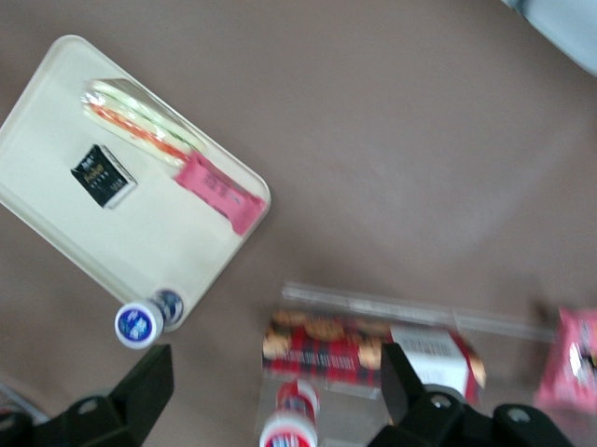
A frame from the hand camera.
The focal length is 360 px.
Depth of the surface at <535, 264> from the viewer in cm? Number only.
46.3
From this vantage point, how far off is the surface at <280, 415> in cm? Number only.
34.5
From where this photo was taken, how far away is the surface at <170, 50> in cm? Number only.
49.5
Is the camera more than 20 cm away from the surface at <329, 56>? (yes/no)
Yes
